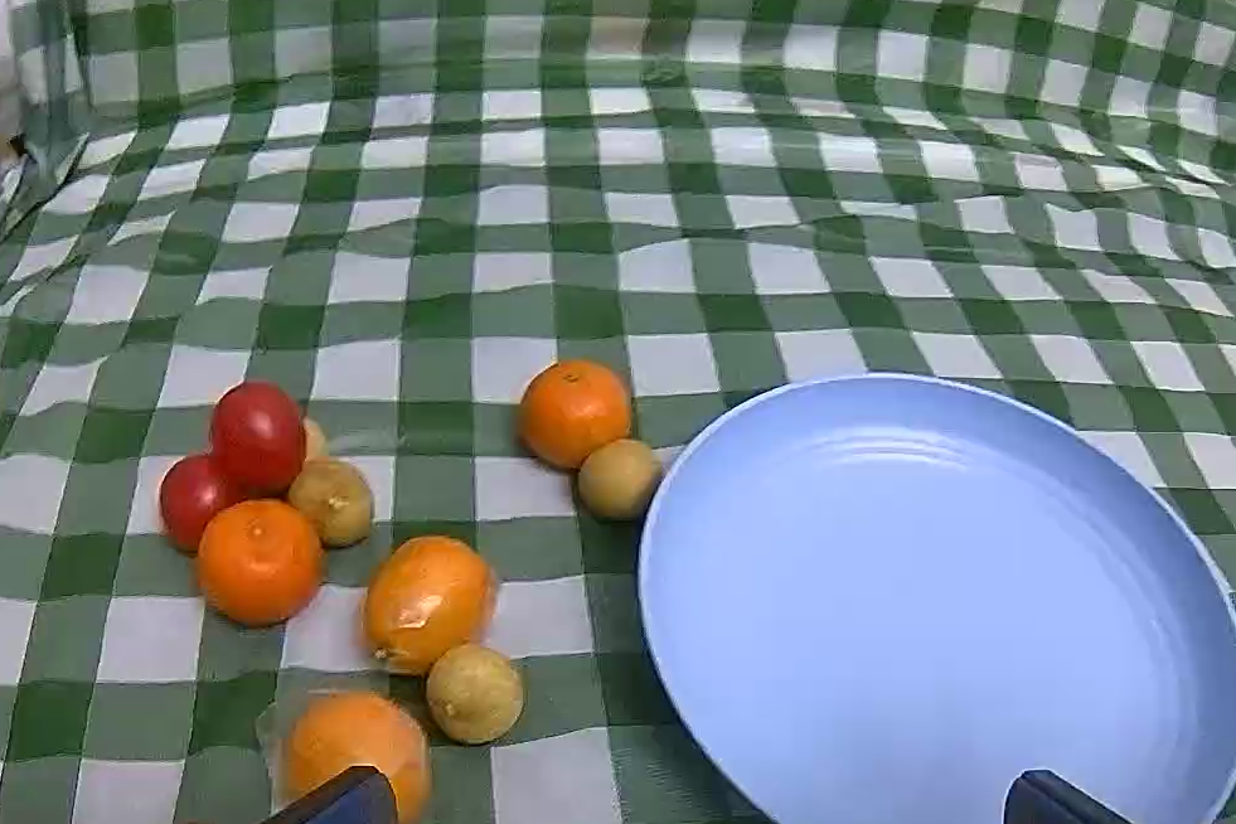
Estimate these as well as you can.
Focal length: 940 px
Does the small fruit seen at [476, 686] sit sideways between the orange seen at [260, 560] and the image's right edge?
Yes.
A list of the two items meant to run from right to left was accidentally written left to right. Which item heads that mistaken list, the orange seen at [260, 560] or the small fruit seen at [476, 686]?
The orange.
